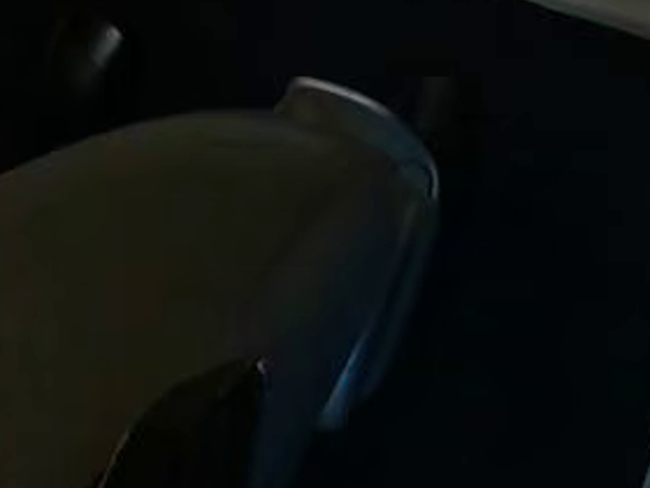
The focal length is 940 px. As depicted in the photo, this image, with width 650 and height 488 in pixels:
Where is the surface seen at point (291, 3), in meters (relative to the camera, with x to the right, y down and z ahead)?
(-0.020, -0.153, 0.611)

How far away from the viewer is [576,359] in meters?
0.59

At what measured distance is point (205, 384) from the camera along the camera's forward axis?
0.10 metres

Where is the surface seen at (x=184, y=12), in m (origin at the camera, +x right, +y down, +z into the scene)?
(-0.088, -0.147, 0.620)

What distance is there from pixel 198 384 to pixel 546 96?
1.716ft

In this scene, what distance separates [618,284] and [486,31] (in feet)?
0.60

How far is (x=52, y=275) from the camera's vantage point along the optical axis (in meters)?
0.14

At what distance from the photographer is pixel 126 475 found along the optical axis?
8.6 centimetres

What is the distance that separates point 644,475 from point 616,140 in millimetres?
222

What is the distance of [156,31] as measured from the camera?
621 millimetres

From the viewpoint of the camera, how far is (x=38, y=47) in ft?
2.03

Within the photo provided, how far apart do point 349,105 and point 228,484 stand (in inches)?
9.00

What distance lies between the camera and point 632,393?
23.35 inches

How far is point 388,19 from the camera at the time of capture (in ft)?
1.97

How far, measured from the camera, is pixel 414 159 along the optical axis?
1.065 ft

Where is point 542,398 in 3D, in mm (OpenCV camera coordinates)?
(142, 101, 603)
